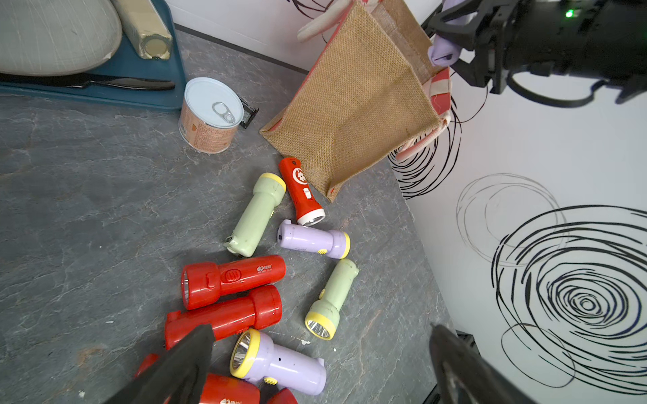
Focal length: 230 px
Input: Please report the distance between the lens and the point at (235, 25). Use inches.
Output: Around 18 in
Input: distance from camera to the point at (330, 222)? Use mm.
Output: Around 438 mm
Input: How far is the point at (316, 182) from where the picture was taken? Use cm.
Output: Around 44 cm
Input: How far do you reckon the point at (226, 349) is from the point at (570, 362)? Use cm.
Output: Around 66 cm
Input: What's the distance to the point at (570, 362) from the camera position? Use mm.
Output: Around 456 mm
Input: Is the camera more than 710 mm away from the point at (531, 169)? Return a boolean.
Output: False
